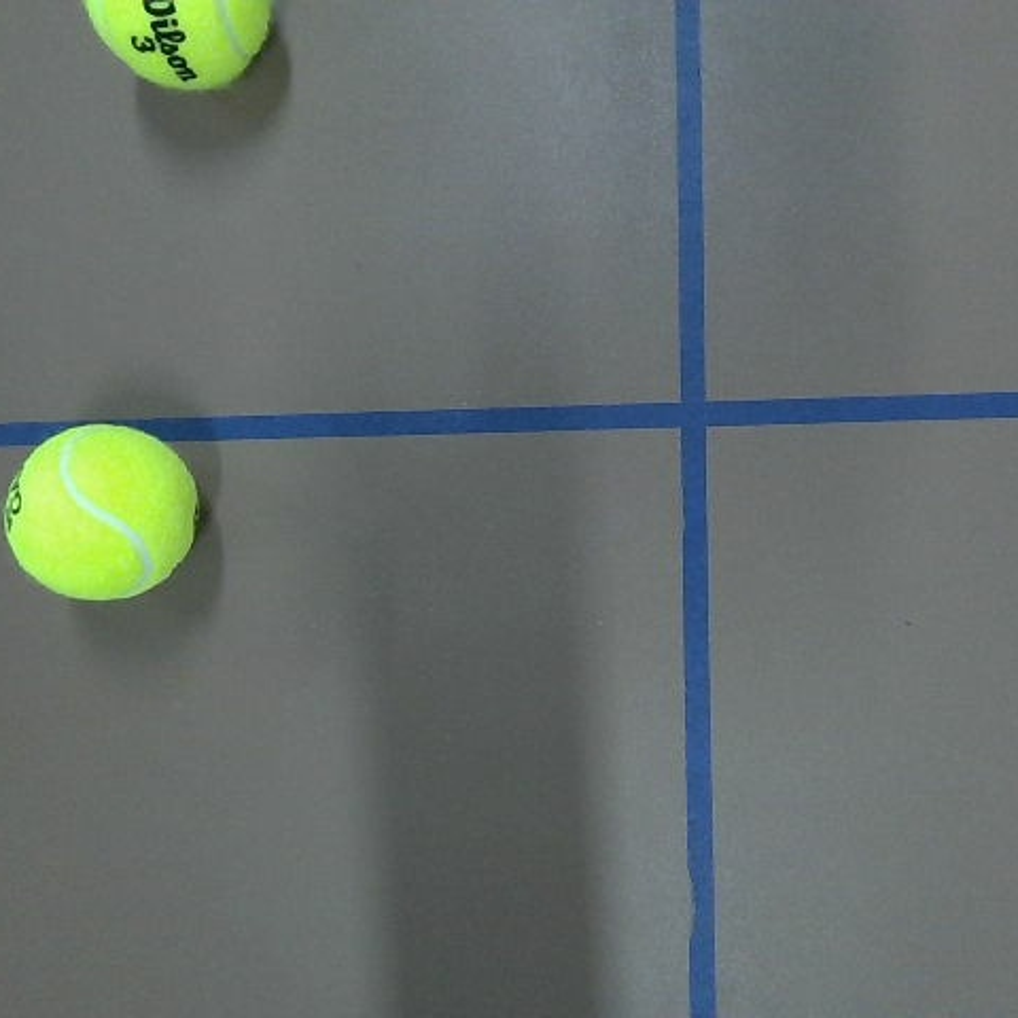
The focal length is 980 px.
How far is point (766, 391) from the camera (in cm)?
39.0
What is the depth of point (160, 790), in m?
0.41
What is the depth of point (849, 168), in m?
0.39
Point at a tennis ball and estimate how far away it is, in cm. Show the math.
Pixel: (102, 499)
Edges: (100, 425), (100, 599)
Span in pixels = 599 - 425 = 174 px
Actual span ≈ 6.5 cm
Distance from the camera = focal length * actual span / span in pixels = 980 * 6.5 / 174 = 36.6 cm
